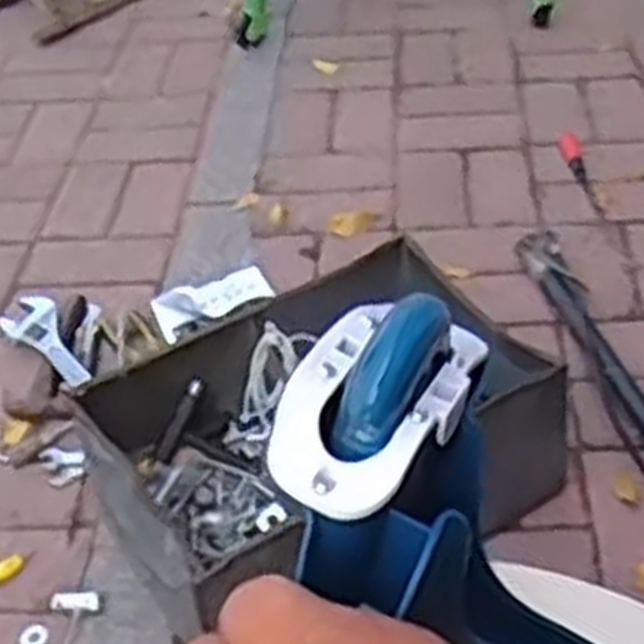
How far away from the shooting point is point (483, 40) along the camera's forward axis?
1913mm

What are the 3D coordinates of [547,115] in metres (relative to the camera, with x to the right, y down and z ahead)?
(0.339, -0.309, 1.675)

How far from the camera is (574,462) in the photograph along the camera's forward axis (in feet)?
3.880

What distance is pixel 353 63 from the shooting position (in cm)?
181.2

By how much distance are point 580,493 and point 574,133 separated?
0.638 m

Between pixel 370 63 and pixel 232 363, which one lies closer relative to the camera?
pixel 232 363

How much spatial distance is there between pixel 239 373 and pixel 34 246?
492 mm

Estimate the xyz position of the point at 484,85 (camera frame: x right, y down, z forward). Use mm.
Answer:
(264, -384, 1810)

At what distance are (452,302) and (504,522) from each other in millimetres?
230

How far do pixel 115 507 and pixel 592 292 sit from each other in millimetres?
626

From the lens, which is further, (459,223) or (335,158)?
(335,158)

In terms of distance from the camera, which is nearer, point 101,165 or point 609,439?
point 609,439

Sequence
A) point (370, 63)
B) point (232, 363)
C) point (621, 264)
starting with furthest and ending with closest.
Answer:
point (370, 63)
point (621, 264)
point (232, 363)

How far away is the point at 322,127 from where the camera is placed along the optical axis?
1713 mm

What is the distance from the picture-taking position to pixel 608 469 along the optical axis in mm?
1161

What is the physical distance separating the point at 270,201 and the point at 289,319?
16.35 inches

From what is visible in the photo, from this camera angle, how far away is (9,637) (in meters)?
1.079

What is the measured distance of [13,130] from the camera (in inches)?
69.98

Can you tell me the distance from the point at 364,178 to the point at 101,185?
382 millimetres

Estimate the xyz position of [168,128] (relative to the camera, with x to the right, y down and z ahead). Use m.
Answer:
(-0.238, -0.298, 1.736)

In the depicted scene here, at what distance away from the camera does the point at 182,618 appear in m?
0.991

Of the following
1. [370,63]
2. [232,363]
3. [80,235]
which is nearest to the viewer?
[232,363]

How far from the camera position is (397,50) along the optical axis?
6.028 feet
